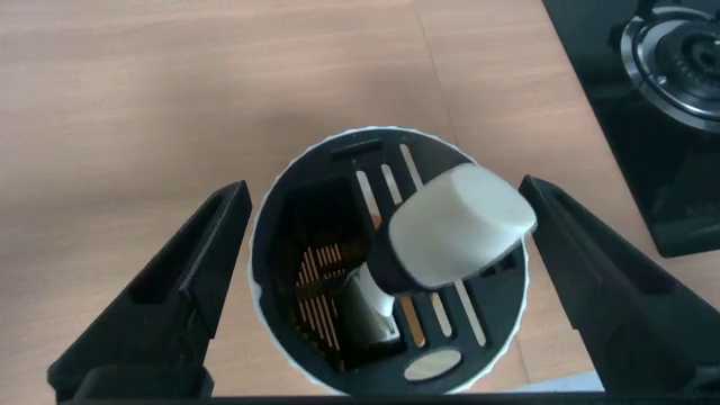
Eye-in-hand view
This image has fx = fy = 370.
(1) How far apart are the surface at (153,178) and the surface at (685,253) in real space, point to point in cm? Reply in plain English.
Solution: I get 62.1 cm.
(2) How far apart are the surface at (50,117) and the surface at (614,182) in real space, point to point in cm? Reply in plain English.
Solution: I get 66.8 cm.
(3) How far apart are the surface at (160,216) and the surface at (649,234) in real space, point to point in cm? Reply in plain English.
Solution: I get 56.1 cm.
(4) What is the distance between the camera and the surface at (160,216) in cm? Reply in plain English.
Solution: Depth: 37.0 cm.
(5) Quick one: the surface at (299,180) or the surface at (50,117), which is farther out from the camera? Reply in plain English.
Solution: The surface at (50,117) is the farther one.
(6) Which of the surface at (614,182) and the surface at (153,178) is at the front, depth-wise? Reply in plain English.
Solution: It looks like the surface at (153,178) is nearer.
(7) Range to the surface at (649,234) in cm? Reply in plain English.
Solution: 43.3 cm or so.
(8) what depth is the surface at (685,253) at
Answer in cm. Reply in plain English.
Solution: The surface at (685,253) sits about 43.0 cm away.
